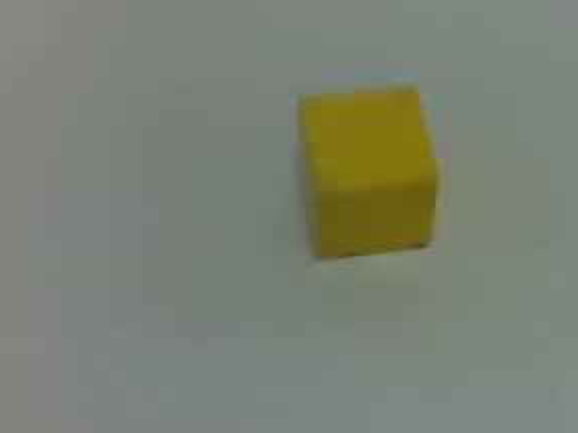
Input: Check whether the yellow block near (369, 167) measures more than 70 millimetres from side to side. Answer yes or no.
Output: No
